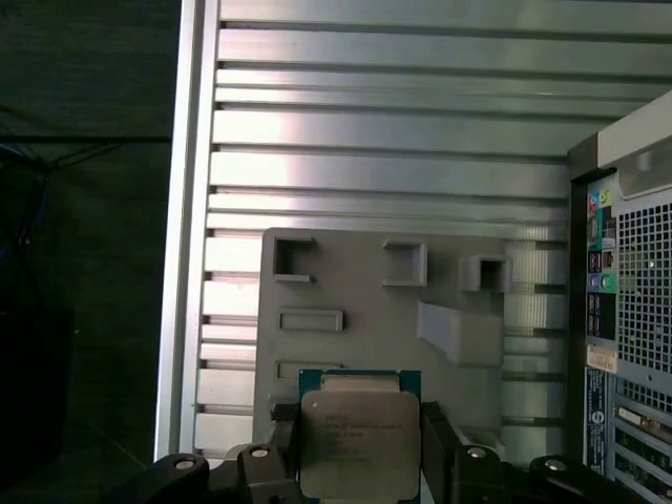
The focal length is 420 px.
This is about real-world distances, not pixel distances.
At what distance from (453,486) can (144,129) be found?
1399 mm

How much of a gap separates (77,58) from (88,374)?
98.1 cm

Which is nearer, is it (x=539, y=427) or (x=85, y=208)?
(x=539, y=427)

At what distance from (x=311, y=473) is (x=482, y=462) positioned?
6.7cm

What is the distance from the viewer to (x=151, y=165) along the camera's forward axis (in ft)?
4.151

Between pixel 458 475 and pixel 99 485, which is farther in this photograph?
pixel 99 485

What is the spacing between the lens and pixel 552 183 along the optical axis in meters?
0.381

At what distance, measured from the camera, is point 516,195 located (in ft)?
1.250

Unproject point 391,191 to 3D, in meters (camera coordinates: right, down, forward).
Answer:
(0.053, -0.059, 0.383)

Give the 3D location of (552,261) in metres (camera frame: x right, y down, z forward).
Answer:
(0.199, 0.005, 0.377)

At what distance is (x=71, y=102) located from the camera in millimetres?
1290

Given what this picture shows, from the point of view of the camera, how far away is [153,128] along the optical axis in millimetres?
1276

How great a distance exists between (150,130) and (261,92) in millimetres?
1041

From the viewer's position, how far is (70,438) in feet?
3.982

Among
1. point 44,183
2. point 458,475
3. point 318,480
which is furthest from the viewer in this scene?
point 44,183

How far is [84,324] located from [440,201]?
1.225 m

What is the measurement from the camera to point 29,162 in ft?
3.642

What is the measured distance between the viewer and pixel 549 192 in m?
0.380

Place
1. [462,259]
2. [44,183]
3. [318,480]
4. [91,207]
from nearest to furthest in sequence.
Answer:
[318,480]
[462,259]
[44,183]
[91,207]

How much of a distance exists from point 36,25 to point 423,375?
5.325 ft

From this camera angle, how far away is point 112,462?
1.211m

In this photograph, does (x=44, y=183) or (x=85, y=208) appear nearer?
(x=44, y=183)

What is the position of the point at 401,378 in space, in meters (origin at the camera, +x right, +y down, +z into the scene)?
(0.027, 0.048, 0.165)
